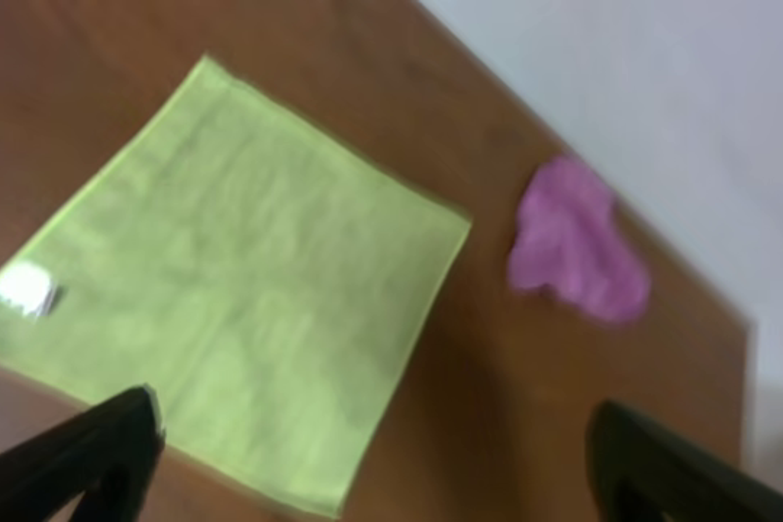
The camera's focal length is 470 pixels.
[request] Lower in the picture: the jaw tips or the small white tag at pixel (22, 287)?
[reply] the jaw tips
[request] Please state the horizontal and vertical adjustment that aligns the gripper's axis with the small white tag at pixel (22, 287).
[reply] left by 0.242 meters, down by 0.081 meters
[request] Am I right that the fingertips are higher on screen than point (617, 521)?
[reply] yes
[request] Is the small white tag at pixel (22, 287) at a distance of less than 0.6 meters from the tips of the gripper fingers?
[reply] yes
